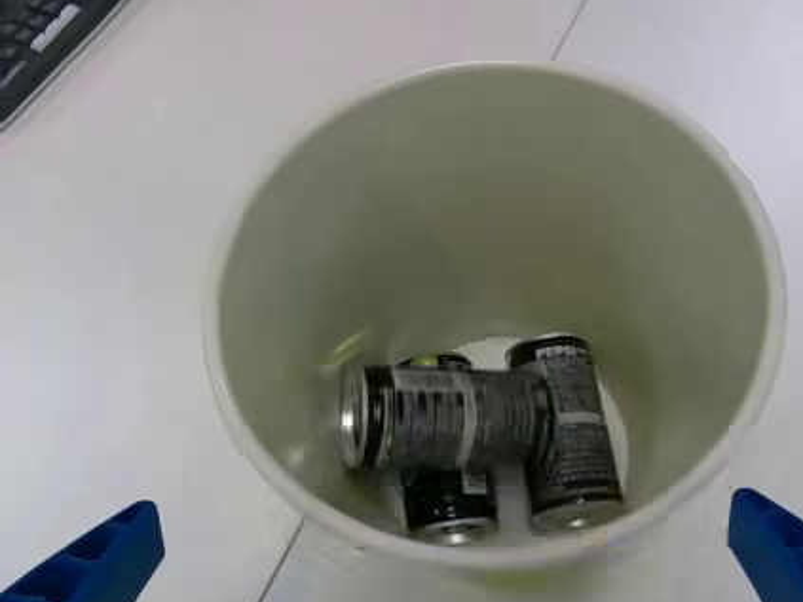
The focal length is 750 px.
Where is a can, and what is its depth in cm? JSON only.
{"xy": [374, 414], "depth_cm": 35.3}
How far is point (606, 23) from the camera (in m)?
0.634
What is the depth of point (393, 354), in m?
0.452
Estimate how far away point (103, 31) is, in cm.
68.7
